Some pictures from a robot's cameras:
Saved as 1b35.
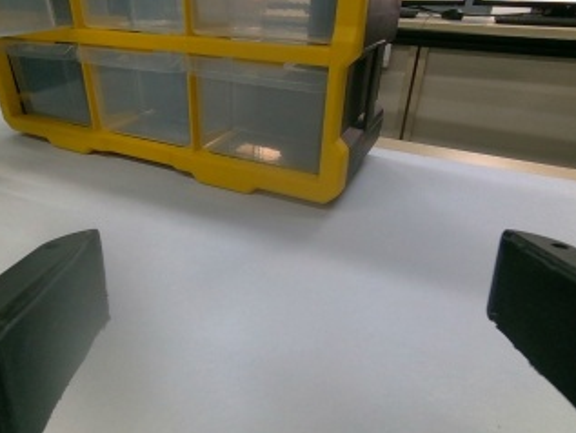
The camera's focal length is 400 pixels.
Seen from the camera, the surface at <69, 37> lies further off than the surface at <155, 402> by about 17.6 cm.
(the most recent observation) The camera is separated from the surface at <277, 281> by 23.8 cm.
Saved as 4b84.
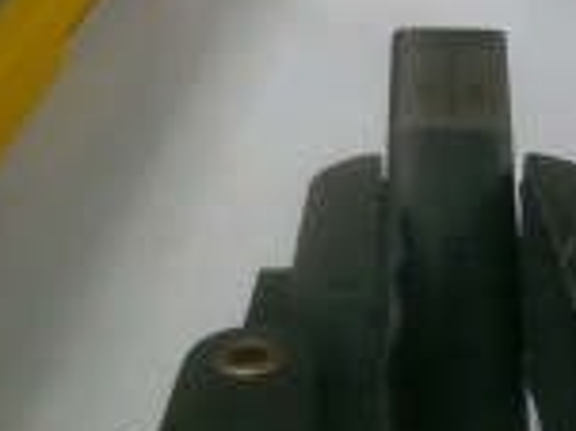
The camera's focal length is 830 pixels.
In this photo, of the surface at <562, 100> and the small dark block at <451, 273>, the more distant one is the surface at <562, 100>.
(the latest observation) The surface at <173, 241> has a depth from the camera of 24.6 cm.
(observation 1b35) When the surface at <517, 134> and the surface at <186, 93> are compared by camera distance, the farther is the surface at <517, 134>.
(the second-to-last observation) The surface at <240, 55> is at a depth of 28.5 cm.
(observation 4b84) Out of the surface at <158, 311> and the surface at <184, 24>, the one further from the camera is the surface at <184, 24>.
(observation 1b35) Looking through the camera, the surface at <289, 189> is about 31.3 cm away.
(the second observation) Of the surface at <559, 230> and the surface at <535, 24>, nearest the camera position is the surface at <559, 230>.
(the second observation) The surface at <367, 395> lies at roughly 7.7 cm from the camera.
